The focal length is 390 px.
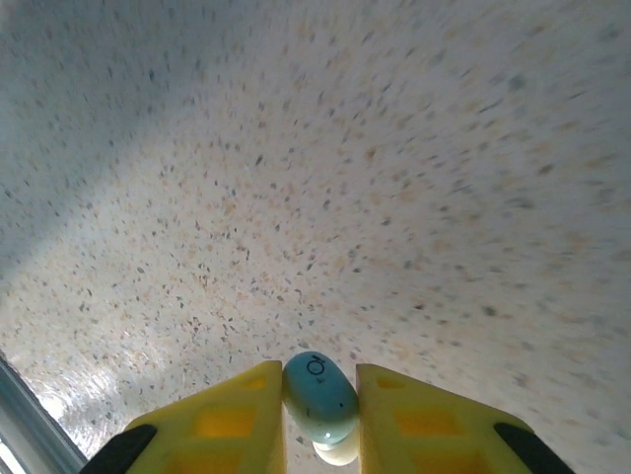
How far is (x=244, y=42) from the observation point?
0.161 meters

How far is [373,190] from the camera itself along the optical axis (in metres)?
0.142

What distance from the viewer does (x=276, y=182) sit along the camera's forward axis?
0.157 meters

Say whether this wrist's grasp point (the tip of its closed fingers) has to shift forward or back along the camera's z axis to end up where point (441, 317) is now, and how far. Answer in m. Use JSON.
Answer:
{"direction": "forward", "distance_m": 0.041}

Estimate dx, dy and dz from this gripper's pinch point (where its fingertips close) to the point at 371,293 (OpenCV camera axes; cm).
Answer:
(1.9, -1.5, 5.0)

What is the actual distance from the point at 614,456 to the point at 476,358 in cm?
4.6

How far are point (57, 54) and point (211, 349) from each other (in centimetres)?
17.8

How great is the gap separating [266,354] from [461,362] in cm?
7.7

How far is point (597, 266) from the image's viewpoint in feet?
0.381

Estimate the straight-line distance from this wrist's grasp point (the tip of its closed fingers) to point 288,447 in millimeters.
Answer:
85

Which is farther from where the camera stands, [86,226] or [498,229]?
[86,226]

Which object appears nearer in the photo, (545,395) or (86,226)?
(545,395)

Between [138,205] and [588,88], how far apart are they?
18.5 centimetres

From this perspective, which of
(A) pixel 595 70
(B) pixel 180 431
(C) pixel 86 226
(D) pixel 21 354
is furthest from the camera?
(D) pixel 21 354

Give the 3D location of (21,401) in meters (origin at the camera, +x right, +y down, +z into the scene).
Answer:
(-0.177, 0.096, 0.228)

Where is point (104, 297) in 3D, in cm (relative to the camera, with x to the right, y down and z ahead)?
(-10.9, 2.9, 19.7)

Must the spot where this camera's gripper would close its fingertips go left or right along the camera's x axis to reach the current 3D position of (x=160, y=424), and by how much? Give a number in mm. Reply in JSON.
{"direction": "left", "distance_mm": 28}

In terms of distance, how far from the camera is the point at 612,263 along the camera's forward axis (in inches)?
4.51

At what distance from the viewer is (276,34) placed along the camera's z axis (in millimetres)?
155

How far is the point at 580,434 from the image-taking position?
0.119m

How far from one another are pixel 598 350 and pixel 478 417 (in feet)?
0.258

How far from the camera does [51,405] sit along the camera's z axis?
21.6 centimetres

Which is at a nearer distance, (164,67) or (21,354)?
(164,67)

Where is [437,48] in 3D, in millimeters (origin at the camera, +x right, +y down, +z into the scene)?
(41, -66, 132)

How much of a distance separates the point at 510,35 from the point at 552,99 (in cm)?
2.5

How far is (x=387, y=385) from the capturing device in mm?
79

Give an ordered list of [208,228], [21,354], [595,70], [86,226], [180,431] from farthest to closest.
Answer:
[21,354], [86,226], [208,228], [595,70], [180,431]
